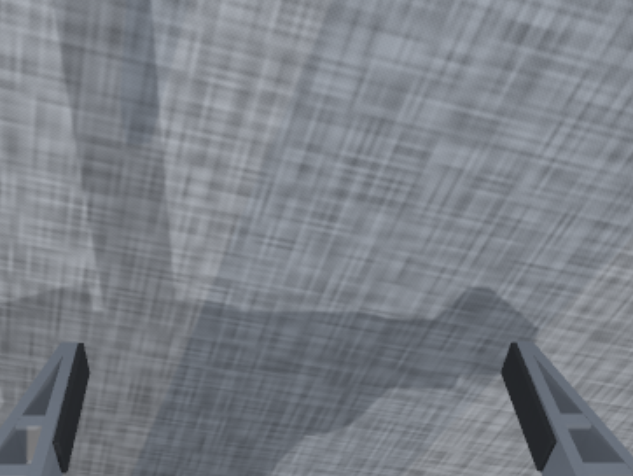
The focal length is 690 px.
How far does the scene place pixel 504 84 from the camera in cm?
12.4

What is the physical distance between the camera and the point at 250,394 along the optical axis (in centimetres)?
17.4

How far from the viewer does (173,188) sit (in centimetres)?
13.2

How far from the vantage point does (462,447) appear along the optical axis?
0.195 metres

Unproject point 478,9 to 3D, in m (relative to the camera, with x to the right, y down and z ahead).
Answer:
(0.026, -0.037, 0.115)

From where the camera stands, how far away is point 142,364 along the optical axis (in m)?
0.165

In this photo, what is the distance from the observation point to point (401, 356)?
0.168 meters

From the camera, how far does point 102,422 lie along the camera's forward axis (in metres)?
0.178

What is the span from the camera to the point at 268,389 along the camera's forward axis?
17.3 cm

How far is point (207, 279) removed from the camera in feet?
0.486
